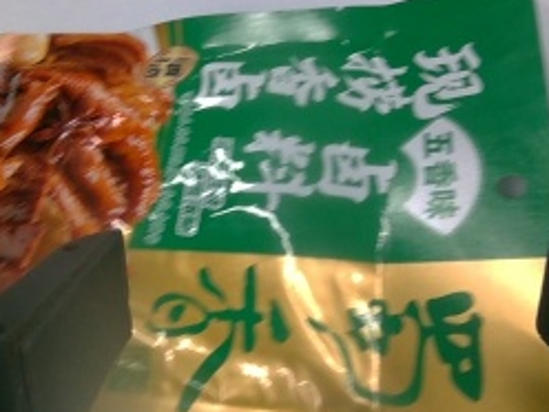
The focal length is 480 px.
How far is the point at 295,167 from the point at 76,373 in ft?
0.33

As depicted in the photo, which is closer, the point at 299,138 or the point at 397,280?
the point at 397,280

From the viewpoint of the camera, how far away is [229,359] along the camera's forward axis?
140mm

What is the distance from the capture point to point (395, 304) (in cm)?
13.7

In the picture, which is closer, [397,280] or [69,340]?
[69,340]

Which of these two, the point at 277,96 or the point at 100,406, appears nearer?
the point at 100,406

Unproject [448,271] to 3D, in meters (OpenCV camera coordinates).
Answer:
(0.050, 0.019, 0.136)

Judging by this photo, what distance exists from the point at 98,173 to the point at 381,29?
11.5cm

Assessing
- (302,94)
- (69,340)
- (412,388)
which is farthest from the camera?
(302,94)

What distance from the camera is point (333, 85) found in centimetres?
17.0

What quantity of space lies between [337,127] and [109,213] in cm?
8.2

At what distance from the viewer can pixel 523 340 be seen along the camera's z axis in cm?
12.3

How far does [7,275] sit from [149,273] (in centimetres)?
5.2

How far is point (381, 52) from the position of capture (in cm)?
17.3

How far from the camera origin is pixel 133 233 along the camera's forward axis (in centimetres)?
16.0

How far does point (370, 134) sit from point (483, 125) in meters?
0.04

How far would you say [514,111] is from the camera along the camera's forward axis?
0.487ft

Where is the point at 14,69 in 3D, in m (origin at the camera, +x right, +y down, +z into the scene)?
(-0.113, -0.059, 0.213)

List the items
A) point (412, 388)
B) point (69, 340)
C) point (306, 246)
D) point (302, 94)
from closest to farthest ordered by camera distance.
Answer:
point (69, 340) < point (412, 388) < point (306, 246) < point (302, 94)

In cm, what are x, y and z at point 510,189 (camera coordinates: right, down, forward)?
(7.0, -0.5, 13.9)

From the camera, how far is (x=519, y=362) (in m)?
0.12

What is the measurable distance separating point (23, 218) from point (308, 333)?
4.30 inches

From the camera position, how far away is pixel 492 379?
0.12m
